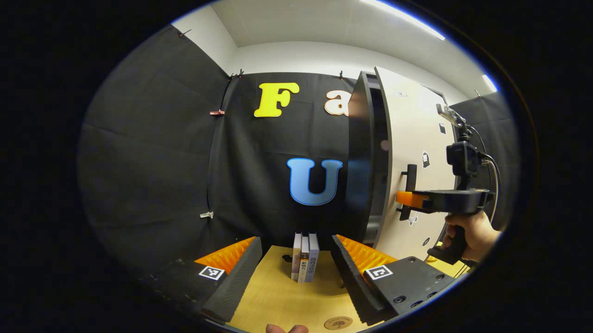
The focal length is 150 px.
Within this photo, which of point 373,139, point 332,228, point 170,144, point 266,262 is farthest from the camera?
point 332,228

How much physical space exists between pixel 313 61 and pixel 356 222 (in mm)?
1297

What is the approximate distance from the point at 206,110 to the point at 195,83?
0.221m

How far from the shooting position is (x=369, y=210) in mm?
368

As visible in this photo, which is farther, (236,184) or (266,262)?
(236,184)

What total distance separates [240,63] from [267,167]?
42.63 inches

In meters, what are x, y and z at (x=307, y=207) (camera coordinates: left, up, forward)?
(-0.071, -0.263, 0.843)

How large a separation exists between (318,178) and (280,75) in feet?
2.947

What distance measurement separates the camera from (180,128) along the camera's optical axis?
21.45 inches

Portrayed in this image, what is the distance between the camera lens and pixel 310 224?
0.840 m

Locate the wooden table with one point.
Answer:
(278, 300)

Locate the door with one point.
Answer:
(416, 152)

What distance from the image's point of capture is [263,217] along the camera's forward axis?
34.05 inches

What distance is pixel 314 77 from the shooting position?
0.902 meters

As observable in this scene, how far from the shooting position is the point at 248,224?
875mm

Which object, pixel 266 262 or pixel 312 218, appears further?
pixel 312 218

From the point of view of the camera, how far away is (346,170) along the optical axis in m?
0.830

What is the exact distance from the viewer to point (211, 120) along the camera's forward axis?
0.790 meters

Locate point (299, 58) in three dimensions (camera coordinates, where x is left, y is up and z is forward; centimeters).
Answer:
(-3.0, 104.7, 91.0)

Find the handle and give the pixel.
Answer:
[408,185]

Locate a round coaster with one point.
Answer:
(339, 322)
